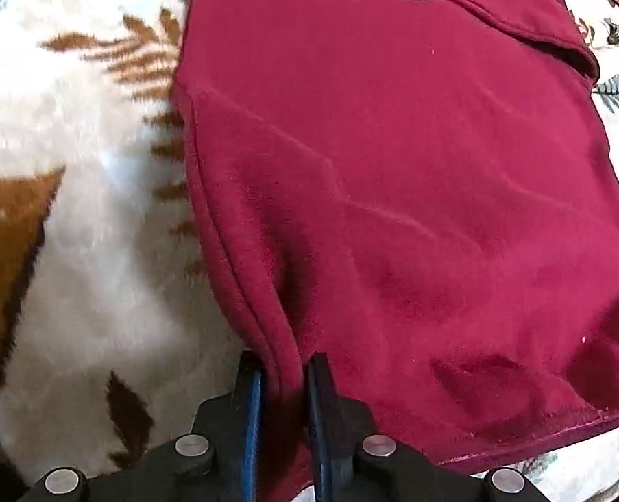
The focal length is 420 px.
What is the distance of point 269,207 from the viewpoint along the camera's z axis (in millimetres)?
137

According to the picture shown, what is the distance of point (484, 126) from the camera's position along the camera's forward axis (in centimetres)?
23.5

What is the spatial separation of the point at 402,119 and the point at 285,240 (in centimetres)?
11.2

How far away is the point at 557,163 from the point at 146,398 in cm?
28.7

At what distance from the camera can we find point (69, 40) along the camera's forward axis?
0.542 feet

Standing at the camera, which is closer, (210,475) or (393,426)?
(210,475)

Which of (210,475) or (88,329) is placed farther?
(88,329)

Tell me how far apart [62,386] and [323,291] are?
10.2 centimetres

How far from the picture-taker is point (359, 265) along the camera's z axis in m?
0.163

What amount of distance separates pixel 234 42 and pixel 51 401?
18.2 cm

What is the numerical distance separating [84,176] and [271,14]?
0.135 metres

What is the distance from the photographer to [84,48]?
16.8cm

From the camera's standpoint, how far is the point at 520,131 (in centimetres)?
25.1

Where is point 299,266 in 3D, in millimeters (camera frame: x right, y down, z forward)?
(-3, 5, 135)

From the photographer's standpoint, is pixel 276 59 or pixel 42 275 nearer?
pixel 42 275

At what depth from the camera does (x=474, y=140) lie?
226 mm

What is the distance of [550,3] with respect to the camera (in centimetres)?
31.2

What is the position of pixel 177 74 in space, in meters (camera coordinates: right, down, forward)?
(-0.058, -0.080, 0.172)

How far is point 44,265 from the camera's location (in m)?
0.136

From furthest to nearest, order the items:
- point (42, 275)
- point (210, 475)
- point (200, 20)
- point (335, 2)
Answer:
point (335, 2), point (200, 20), point (42, 275), point (210, 475)

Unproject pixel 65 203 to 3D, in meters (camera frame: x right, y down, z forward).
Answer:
(-0.094, -0.019, 0.145)

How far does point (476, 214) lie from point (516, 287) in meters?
0.042

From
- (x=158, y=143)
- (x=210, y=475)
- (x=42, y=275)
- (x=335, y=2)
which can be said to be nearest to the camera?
(x=210, y=475)
